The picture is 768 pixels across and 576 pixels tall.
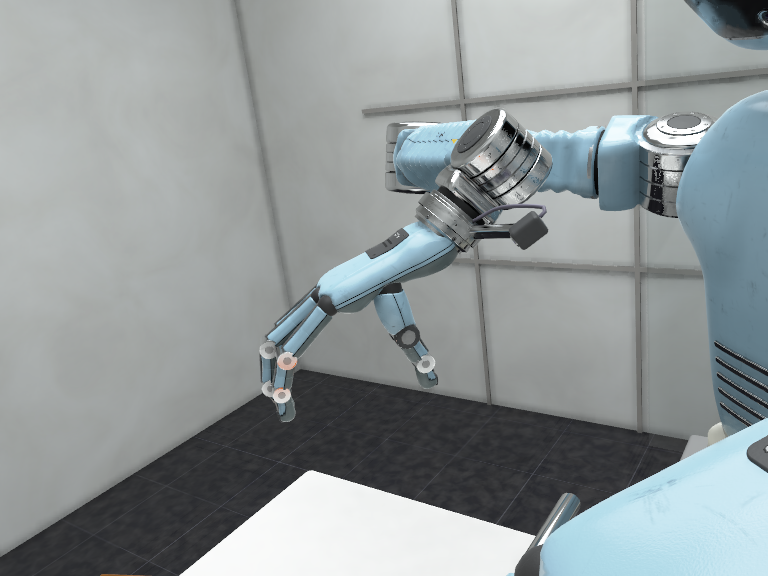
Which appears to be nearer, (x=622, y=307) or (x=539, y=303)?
(x=622, y=307)

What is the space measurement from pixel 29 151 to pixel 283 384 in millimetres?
2010

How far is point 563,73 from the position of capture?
2183mm

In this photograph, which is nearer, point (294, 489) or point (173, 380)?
point (294, 489)

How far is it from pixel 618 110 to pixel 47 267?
6.419 feet

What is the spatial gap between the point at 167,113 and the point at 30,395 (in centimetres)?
116.0

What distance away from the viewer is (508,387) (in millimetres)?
2697

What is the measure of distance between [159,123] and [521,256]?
1.480 metres

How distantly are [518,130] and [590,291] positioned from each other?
1.909 meters

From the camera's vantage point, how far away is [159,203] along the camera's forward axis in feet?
8.587

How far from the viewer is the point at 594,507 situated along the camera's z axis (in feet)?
0.530

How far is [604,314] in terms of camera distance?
2.368 metres

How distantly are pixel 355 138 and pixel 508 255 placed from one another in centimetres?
79.3

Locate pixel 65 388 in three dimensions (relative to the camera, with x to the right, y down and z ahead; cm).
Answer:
(-112.1, 35.4, 235.1)

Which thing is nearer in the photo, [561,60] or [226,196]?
[561,60]

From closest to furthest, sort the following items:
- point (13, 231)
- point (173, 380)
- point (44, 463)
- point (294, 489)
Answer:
point (294, 489), point (13, 231), point (44, 463), point (173, 380)

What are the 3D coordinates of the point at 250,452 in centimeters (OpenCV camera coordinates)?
(-52.8, 65.1, 264.5)

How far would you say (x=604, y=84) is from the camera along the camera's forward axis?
211.3 cm

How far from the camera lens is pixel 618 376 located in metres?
2.413

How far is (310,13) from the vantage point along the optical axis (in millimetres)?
2660

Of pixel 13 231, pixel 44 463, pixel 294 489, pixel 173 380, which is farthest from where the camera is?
pixel 173 380

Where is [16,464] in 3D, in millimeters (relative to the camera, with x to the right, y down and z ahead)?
(-1225, 589, 2228)

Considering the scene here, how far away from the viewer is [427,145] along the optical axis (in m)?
0.702
